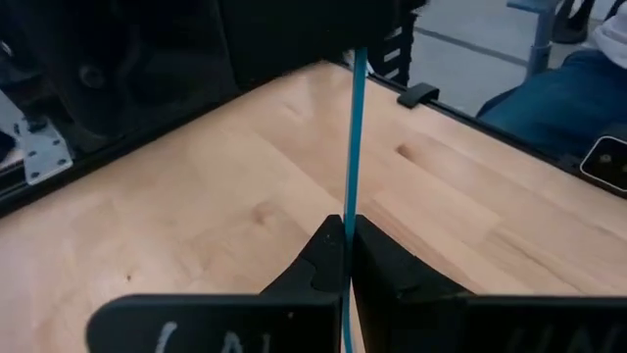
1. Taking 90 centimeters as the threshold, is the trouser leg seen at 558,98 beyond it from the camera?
No
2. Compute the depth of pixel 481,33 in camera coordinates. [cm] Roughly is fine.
Estimated at 192 centimeters.
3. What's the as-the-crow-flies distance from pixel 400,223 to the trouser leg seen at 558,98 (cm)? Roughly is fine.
About 55 centimeters, straight-line.
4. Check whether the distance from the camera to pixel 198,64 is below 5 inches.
Yes
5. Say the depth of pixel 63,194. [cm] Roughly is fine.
38 centimeters, roughly.
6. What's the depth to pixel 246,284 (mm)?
About 272 millimeters from the camera.
